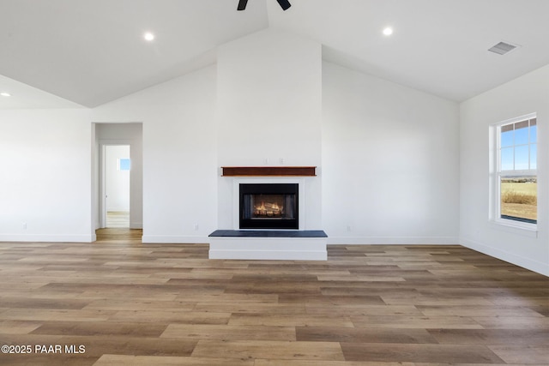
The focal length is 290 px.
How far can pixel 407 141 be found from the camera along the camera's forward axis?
5.59 metres

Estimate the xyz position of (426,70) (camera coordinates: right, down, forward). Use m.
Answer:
(2.49, -1.84, 4.73)

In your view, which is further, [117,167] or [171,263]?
[117,167]

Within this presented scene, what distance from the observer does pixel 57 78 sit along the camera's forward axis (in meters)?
4.37

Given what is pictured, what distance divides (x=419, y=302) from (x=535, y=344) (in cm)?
89

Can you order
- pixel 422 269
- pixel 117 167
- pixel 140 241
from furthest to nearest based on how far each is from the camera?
pixel 117 167
pixel 140 241
pixel 422 269

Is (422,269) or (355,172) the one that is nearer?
(422,269)

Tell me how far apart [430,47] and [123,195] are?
11351mm

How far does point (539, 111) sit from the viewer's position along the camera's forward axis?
12.5 feet

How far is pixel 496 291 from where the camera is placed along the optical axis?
10.5 feet

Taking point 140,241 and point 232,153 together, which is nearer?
point 232,153

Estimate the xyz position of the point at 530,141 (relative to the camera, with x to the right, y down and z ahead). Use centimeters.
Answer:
(366, -59, 414)

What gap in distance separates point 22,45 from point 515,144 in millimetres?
6849

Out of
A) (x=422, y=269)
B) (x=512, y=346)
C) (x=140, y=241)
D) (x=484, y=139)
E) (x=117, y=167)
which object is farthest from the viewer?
(x=117, y=167)

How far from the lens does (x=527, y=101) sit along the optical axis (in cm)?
399

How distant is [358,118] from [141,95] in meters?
4.31

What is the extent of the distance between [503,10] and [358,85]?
2728mm

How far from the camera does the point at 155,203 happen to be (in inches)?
225

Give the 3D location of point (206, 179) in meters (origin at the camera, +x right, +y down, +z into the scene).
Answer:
(-1.34, -0.07, 5.70)

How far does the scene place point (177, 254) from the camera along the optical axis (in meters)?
4.82

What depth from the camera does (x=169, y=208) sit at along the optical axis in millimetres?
5719

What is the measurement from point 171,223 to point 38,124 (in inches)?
130

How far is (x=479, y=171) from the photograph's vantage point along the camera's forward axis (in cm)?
501
